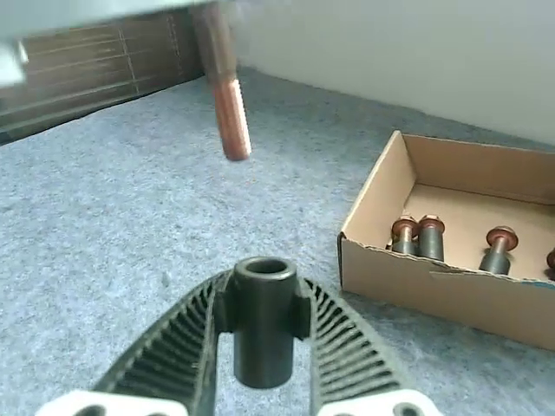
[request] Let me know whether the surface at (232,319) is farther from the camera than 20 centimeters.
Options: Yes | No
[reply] No
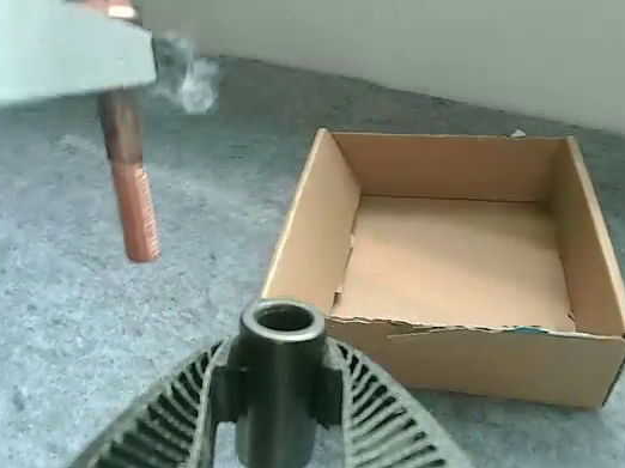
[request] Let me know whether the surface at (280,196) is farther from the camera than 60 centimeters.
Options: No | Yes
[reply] No
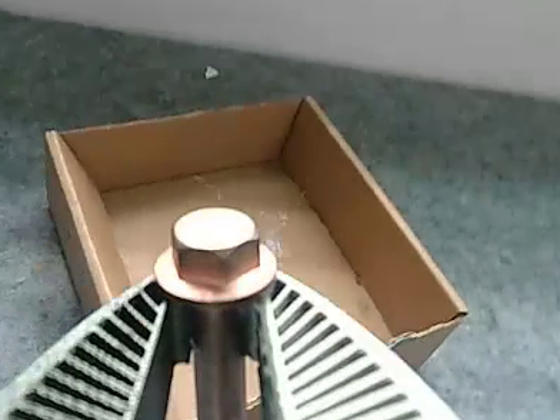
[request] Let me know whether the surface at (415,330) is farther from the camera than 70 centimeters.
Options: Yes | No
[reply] No
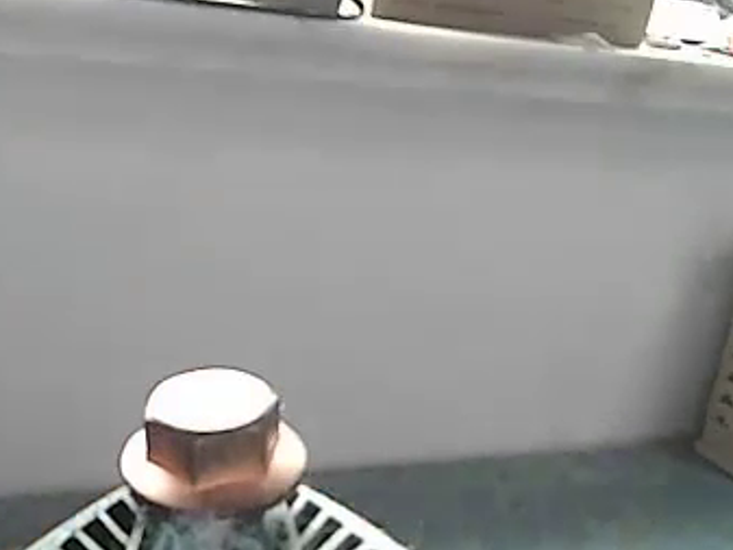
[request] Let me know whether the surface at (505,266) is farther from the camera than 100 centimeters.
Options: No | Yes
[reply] No
